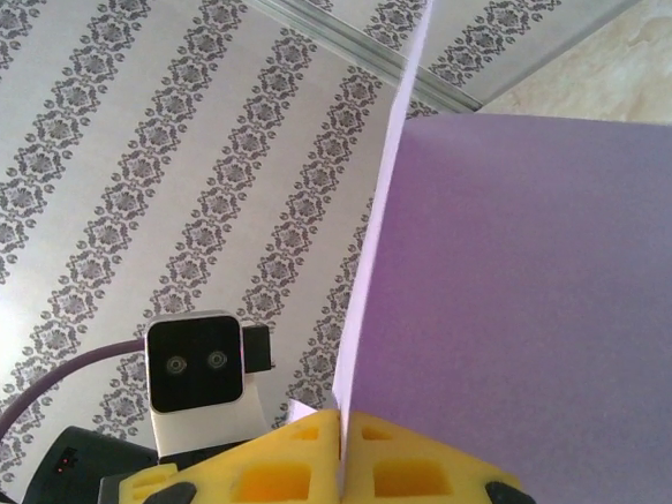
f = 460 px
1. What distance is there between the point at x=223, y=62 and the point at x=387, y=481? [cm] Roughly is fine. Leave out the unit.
82
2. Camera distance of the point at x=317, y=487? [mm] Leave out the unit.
62
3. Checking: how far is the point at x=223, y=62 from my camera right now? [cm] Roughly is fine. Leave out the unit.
78
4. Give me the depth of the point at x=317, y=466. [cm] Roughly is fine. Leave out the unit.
7
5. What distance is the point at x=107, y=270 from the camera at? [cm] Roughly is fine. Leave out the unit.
71
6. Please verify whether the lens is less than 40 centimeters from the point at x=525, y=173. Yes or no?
yes
